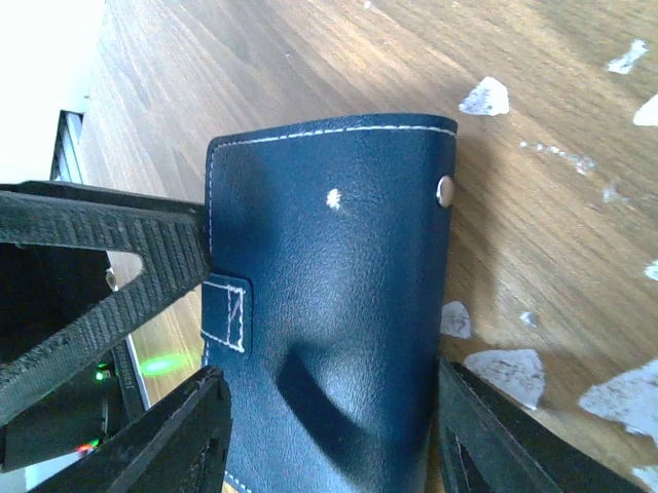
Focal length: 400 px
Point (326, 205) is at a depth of 92 millimetres.
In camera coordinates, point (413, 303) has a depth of 85 millimetres.
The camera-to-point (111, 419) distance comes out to 256 millimetres.
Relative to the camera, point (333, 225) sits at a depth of 90 millimetres.
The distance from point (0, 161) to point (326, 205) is 497 millimetres.
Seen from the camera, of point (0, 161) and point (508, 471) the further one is point (0, 161).
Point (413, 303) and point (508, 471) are 34 millimetres apart.
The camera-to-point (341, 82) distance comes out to 125 millimetres.
